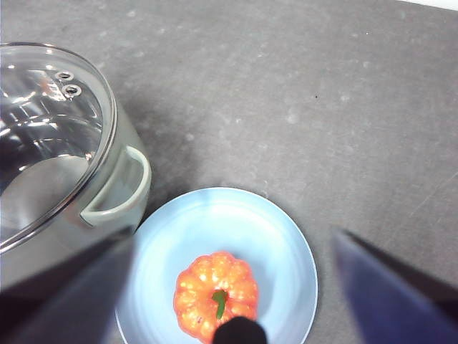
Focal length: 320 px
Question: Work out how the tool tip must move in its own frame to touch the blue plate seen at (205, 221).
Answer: left 3.3 cm / down 11.8 cm / forward 21.2 cm

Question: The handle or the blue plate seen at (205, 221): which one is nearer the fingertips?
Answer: handle

